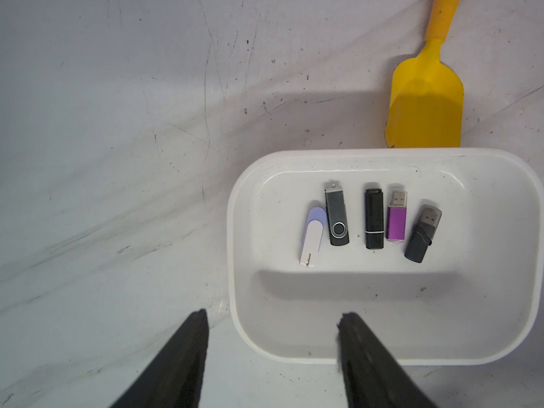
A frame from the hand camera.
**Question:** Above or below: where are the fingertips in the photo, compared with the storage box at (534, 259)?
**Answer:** In the photo, the fingertips are below the storage box at (534, 259).

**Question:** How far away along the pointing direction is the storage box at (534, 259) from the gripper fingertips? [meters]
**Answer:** 0.085 m forward.

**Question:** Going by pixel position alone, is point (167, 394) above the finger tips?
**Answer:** No.

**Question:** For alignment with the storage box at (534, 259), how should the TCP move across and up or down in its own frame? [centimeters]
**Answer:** The gripper should go 20.2 cm to the right and 4.6 cm down.

